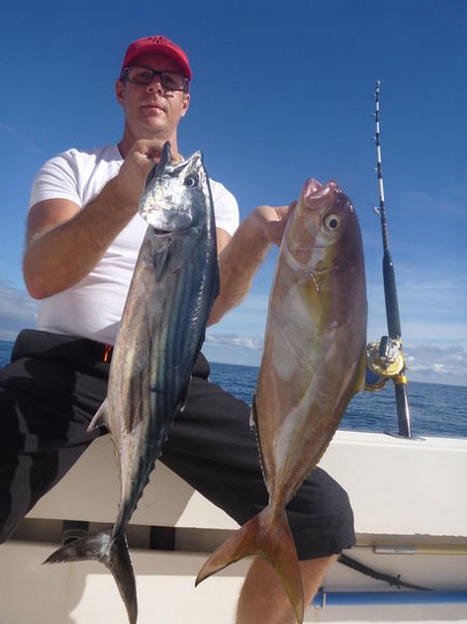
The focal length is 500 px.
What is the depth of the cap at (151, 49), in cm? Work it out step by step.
Endpoints: (122, 62), (191, 70)
Actual span: about 17.0 cm
Apparent span = sqrt((191 - 122)^2 + (70 - 62)^2) = 69 px
Depth = focal length * actual span / apparent span = 500 * 17.0 / 69 = 123.2 cm
